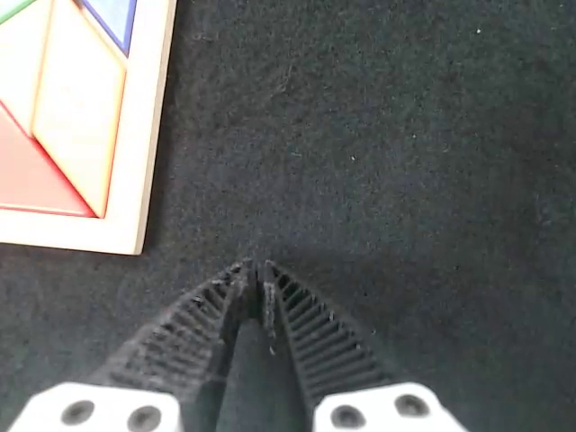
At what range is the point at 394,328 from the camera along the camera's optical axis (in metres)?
0.15

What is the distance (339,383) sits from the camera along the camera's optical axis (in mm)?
84

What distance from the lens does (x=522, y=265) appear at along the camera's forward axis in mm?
150

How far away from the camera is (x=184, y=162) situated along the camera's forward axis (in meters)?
0.15

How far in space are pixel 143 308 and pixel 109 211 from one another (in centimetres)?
3.8

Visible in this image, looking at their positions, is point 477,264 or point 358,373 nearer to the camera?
point 358,373

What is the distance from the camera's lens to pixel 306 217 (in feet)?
0.50

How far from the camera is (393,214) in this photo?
15.1cm

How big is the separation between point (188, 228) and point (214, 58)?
2.55 inches

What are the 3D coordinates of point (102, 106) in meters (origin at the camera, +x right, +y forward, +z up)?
(-0.067, 0.153, 0.039)

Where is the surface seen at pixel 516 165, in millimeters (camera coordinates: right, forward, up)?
(86, 152, 17)

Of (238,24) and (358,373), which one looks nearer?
(358,373)

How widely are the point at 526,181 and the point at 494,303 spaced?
1.83 inches

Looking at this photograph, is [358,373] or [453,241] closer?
[358,373]

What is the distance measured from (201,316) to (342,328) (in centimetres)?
3.5

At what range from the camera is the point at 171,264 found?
0.15 m

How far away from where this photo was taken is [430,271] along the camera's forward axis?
0.15 m

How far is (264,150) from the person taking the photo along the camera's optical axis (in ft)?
0.50

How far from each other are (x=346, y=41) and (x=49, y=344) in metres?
0.16

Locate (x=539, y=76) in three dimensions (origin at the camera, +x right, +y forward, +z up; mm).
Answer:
(96, 153, 50)
